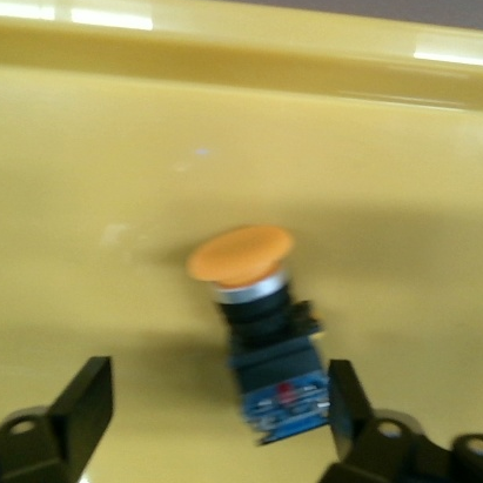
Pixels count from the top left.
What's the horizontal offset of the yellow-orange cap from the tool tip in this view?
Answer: 0.7cm to the right.
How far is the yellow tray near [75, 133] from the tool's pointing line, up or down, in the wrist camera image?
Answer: 8.8cm up.
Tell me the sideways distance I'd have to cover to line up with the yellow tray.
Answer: 5.8cm to the left.
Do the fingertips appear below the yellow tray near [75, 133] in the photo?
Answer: Yes.
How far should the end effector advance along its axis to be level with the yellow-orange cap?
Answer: 0.7cm.
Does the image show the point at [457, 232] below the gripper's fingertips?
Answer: No.
